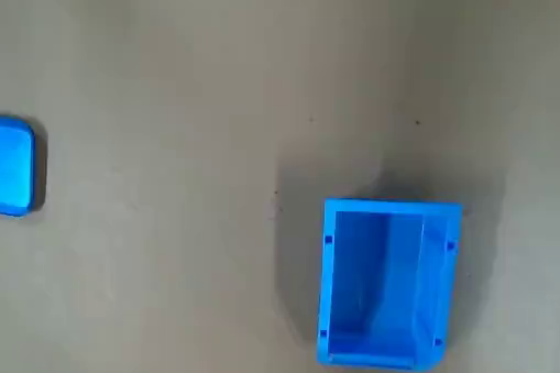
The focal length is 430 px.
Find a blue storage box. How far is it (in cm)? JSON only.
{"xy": [390, 251], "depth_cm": 44.1}
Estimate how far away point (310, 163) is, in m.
0.44
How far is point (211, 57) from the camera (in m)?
0.43
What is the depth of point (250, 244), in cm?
46.5
